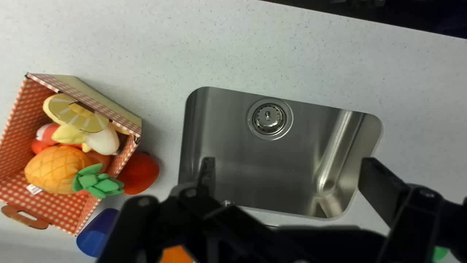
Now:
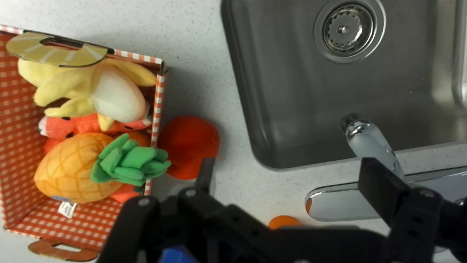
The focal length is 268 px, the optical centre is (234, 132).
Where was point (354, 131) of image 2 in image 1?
hidden
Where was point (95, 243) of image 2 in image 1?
[47, 216]
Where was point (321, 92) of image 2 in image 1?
[234, 160]
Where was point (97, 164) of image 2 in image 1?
[77, 178]
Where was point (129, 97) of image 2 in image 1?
[110, 142]
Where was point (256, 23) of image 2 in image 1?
[208, 107]
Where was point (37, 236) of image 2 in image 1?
[5, 201]
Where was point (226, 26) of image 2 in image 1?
[187, 109]
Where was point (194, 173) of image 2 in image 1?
[135, 193]
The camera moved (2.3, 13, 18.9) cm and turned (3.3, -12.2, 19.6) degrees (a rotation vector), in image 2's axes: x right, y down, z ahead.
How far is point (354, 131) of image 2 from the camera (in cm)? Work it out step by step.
Match in image 1: hidden, so can't triangulate
Depth ~ 20.9 cm
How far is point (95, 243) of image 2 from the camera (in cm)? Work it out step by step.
Match in image 1: (47, 216)
Lens distortion: small
Corrected for the turn = (47, 216) rotated by (-3.3, 12.2, -19.6) degrees = (154, 268)
Disparity in x = 154 - 95 = 59 px
Pixels from centre = 154 - 234 = -80 px
Depth = (focal length * move right - pixels from centre * move ahead) / disparity = (268 * 2.3 - (-80) * 18.9) / 59 = (616.4 - (-1512)) / 59 = 2128.4 / 59 = 36.1 cm
